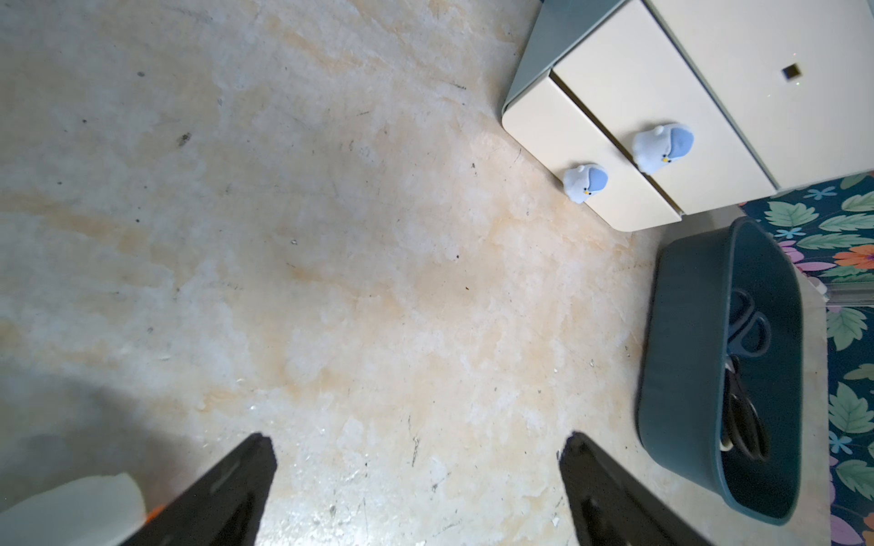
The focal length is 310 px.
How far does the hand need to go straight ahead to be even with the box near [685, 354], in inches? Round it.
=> 6
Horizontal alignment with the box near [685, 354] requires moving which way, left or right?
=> right
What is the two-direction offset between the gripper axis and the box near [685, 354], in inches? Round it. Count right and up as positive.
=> [9, -3]
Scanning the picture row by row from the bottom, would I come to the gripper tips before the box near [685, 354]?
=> yes
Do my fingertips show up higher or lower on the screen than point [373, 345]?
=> lower
